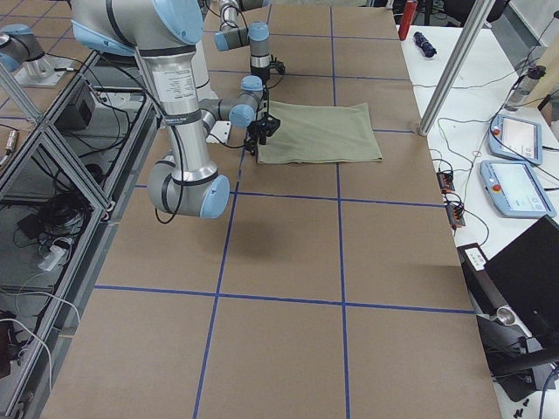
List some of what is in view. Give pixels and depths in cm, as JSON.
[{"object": "folded dark blue umbrella", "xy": [420, 40], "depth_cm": 202.9}, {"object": "aluminium frame rack", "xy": [63, 198], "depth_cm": 206.3}, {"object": "white power strip", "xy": [55, 253], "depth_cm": 184.8}, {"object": "black monitor with stand", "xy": [514, 293], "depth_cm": 93.2}, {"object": "red cylinder tube", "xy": [408, 16], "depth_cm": 198.9}, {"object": "black box under rack", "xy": [76, 115], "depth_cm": 242.1}]
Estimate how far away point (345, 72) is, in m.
1.71
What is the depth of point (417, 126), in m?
1.45
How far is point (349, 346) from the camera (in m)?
0.93
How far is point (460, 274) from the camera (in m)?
1.06
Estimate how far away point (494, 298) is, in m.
1.05
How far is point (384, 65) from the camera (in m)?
1.76
